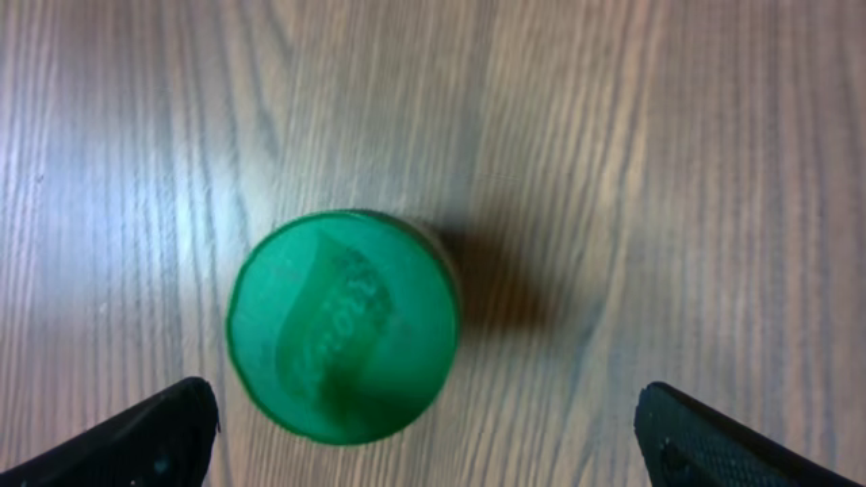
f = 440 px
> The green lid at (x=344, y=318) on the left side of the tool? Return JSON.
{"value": true}
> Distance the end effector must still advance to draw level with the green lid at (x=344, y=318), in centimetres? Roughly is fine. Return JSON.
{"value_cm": 2}
